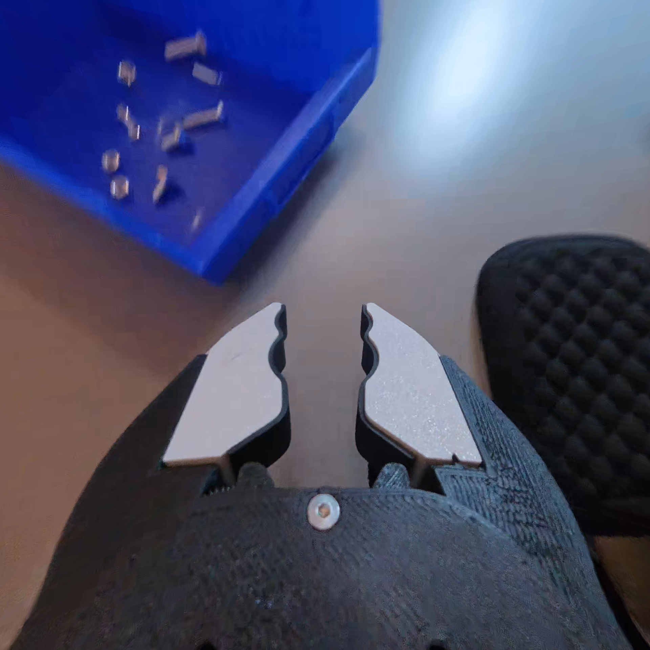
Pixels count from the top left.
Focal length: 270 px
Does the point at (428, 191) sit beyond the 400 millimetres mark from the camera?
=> no
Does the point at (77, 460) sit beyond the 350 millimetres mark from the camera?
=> no
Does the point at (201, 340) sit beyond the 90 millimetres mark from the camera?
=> yes
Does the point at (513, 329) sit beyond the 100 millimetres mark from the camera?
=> yes
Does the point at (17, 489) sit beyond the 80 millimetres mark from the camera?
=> yes
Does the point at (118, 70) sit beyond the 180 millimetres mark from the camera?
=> yes
